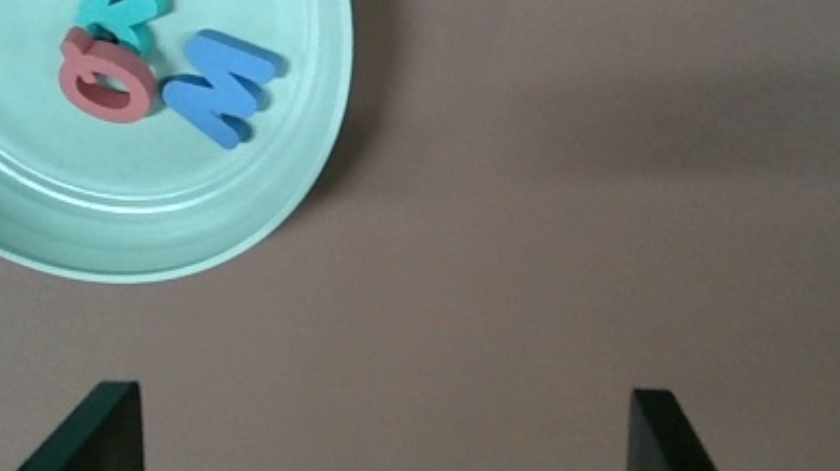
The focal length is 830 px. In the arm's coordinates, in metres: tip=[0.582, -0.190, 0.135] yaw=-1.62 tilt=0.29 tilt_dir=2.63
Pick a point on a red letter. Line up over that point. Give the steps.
Red letter: at (107, 82)
Going straight down, the gripper lands at: (460, 159)
Offset right in the picture ≈ -0.123 m
Offset up in the picture ≈ 0.030 m
Picture right, in the arm's axes = (cos(yaw), sin(yaw)) = (cos(-1.62), sin(-1.62)) = (-0.049, -0.999)
Picture up, in the arm's axes = (-sin(yaw), cos(yaw)) = (0.999, -0.049)
Move = offset right · picture right + offset up · picture up = -0.123 · (-0.049, -0.999) + 0.030 · (0.999, -0.049) = (0.036, 0.121) m
Goal = tip + move = (0.582, -0.190) + (0.036, 0.121) = (0.618, -0.069) m
Length of the move = √(0.036² + 0.121²) = 0.126 m
Lined up already (within 0.02 m)? 0.126 ≥ 0.02, so no
